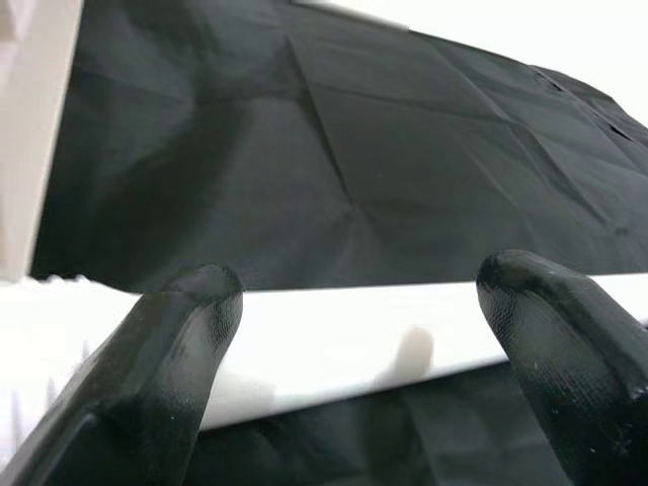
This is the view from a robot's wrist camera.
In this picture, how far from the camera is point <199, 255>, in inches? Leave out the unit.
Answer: 7.5
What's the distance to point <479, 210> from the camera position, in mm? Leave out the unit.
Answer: 315
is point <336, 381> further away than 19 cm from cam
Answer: No.
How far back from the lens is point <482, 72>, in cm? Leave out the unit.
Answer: 56.0
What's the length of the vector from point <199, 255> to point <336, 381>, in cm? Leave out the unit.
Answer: 9.7
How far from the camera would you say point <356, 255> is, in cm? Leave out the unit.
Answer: 23.5
